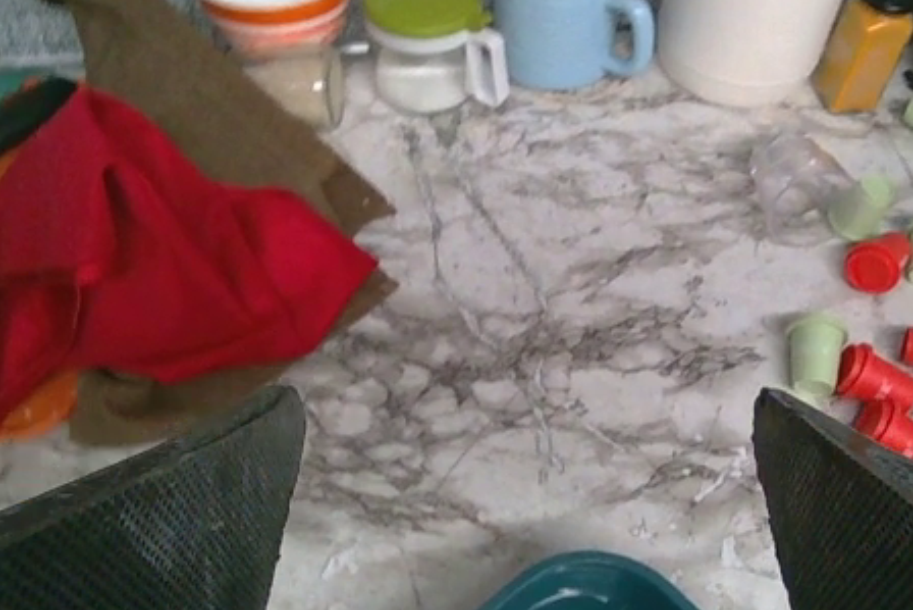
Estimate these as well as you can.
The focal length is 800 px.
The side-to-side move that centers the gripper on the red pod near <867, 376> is 19.8 cm to the right.
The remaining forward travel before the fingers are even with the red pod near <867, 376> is 17.9 cm.
